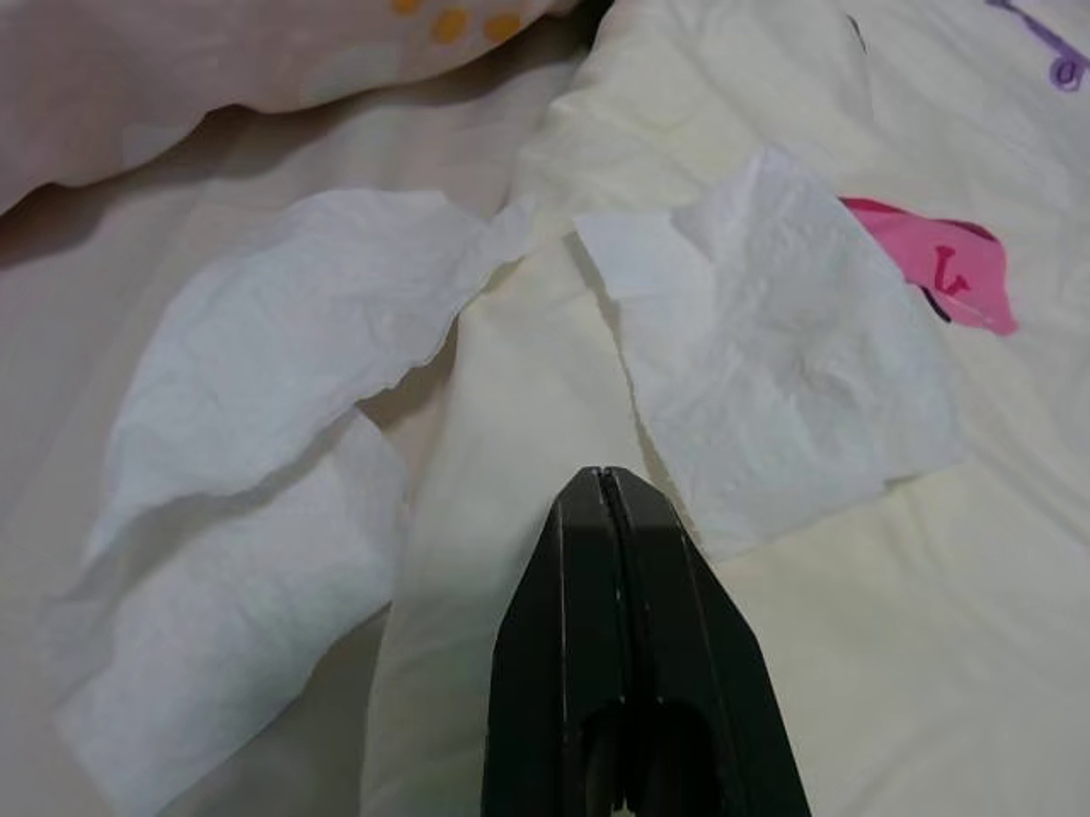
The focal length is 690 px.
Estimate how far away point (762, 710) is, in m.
0.065
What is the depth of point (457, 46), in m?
0.263
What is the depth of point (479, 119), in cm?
27.9
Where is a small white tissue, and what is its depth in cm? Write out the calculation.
Location: (789, 370)
Edges: (634, 394), (904, 284)
Span in pixels = √((904 - 634)² + (394 - 284)²) = 292 px
True span ≈ 6.4 cm
Depth = focal length × true span / span in pixels = 690 × 6.4 / 292 = 15.1 cm
